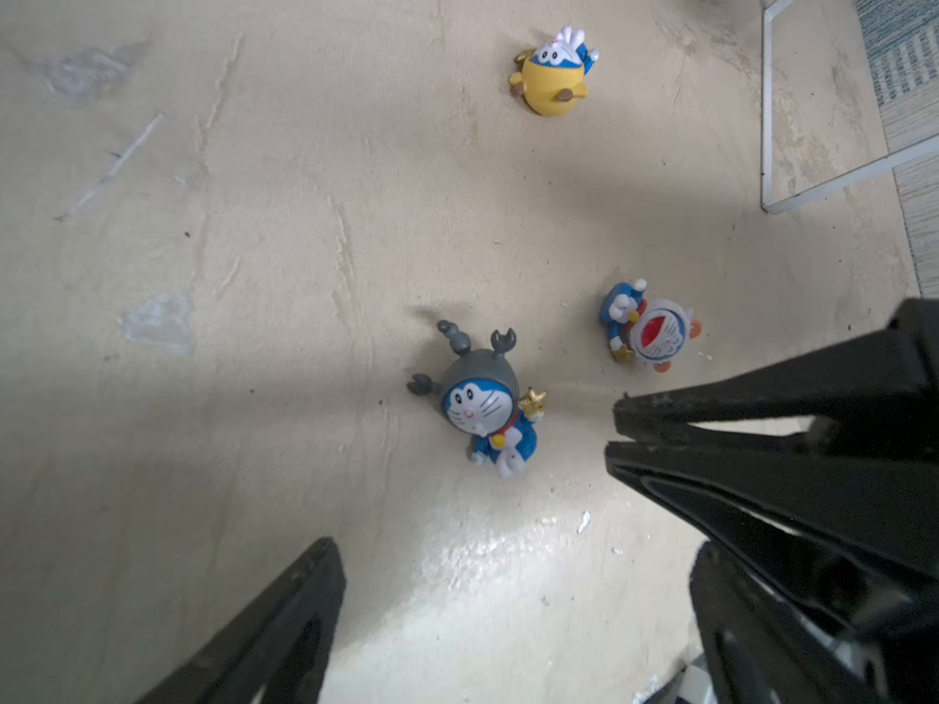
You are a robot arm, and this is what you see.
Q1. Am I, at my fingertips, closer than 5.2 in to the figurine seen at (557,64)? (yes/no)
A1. no

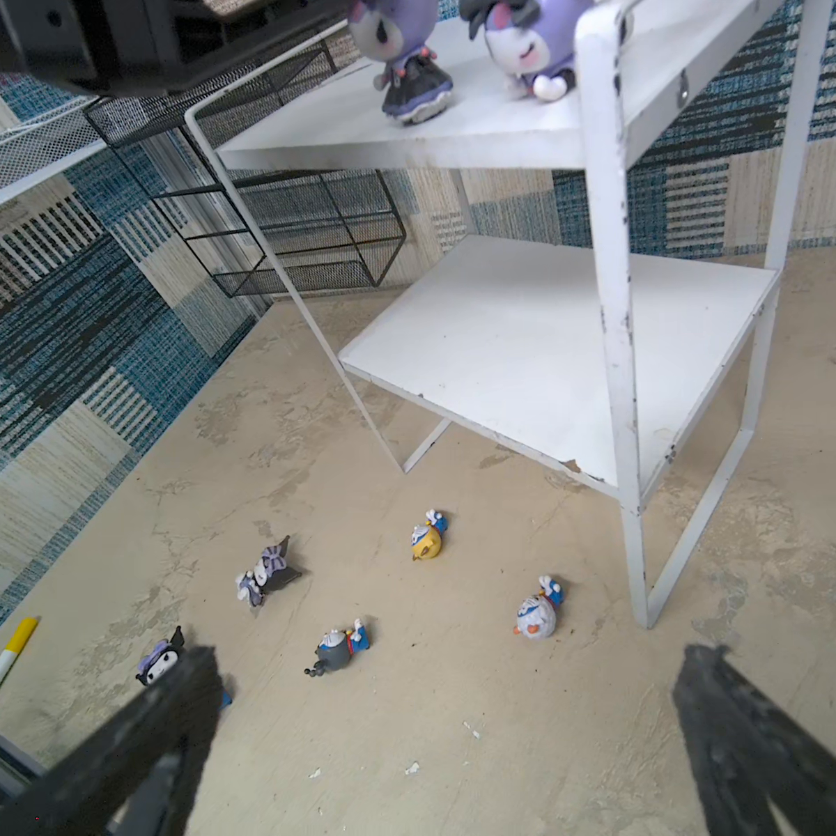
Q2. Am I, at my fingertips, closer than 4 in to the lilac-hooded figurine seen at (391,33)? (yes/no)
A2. no

